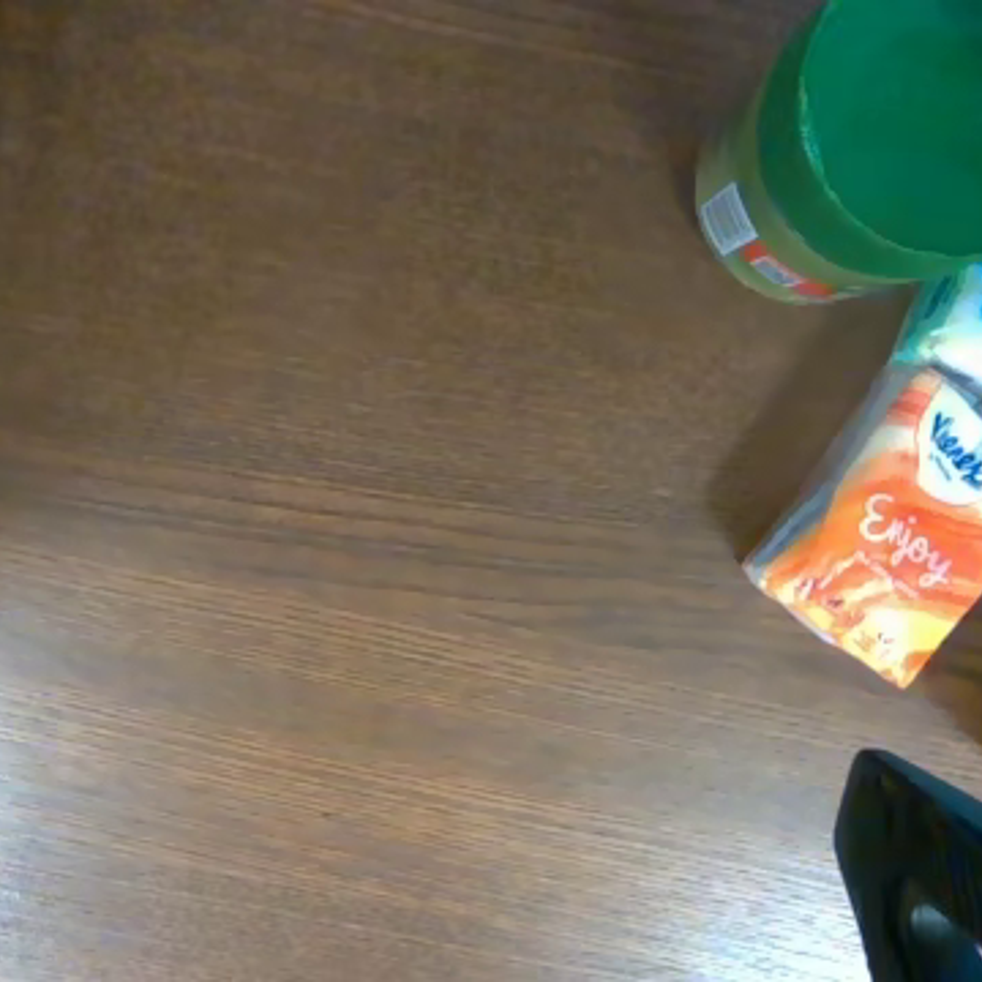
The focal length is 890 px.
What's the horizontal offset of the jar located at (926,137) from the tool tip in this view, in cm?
I'd say 10.5 cm to the right.
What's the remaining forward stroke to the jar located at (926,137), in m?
The jar located at (926,137): 0.121 m.
